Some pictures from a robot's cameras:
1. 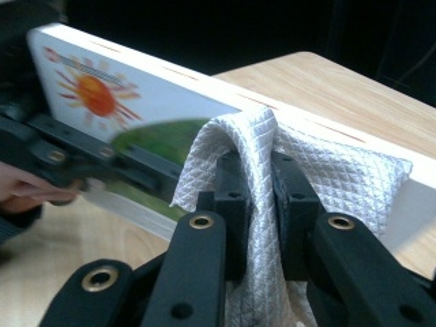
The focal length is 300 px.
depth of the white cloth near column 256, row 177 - 8.3 centimetres
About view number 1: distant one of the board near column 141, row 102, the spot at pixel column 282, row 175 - The board near column 141, row 102
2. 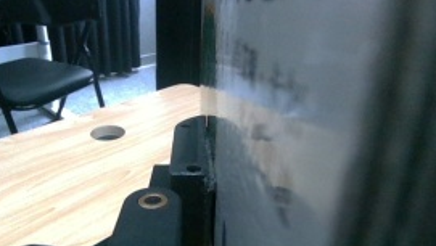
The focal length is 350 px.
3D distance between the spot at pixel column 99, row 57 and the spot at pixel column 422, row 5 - 250.0 centimetres
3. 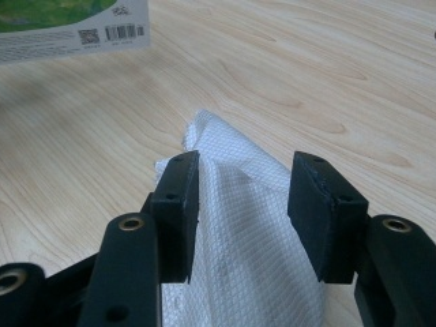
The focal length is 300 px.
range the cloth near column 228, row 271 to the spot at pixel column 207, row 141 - 9.7 centimetres
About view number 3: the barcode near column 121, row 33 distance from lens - 24.0 centimetres
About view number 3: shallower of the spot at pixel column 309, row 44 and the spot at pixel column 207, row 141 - The spot at pixel column 207, row 141
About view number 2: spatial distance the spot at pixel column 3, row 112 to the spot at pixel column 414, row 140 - 119.2 centimetres
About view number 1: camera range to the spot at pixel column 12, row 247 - 29.7 centimetres
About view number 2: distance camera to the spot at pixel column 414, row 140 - 3.5 centimetres
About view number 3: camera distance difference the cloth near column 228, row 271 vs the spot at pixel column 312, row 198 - 7.5 centimetres
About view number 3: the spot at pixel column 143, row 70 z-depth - 29.7 centimetres
